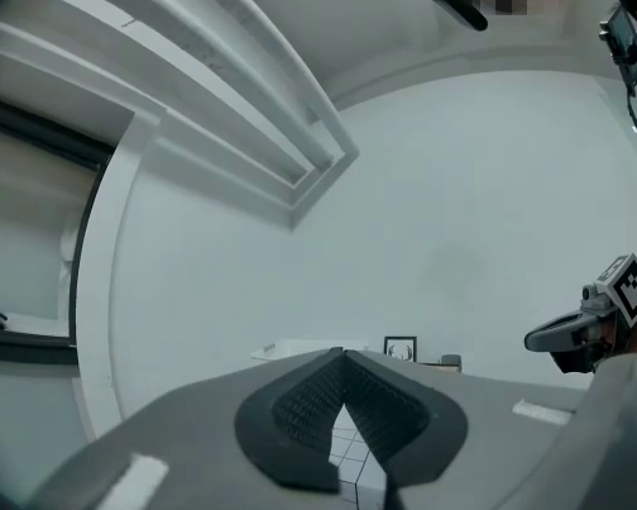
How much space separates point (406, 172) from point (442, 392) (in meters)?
1.135

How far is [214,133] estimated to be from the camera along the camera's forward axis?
0.883 metres

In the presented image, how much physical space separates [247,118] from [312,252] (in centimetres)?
87.0

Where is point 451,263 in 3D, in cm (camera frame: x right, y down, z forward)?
(61.7, 4.0, 75.9)

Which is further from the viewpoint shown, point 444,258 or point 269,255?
point 269,255

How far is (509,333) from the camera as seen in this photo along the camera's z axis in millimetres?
552

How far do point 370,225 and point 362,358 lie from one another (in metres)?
0.992

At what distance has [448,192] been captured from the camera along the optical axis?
0.815 metres

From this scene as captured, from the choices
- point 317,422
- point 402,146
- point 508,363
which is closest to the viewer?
point 317,422

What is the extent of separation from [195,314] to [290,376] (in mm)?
847

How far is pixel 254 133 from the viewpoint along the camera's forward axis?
1.001 meters

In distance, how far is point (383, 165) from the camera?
1047 mm

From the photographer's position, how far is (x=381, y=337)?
0.883 meters

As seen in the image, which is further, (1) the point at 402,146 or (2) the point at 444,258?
(1) the point at 402,146

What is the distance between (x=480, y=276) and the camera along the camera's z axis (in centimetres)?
67.5

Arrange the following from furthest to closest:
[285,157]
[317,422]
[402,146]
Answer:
[285,157], [402,146], [317,422]

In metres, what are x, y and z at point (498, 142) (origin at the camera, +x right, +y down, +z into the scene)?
(0.953, -0.628, 0.678)

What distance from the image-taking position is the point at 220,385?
6.6 centimetres

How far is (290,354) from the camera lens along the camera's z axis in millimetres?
754

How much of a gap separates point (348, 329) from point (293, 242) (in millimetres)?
680

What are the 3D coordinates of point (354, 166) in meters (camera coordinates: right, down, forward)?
(0.224, -0.578, 1.160)

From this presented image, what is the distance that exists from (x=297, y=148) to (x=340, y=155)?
0.321m

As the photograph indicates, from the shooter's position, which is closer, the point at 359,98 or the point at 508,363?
the point at 508,363
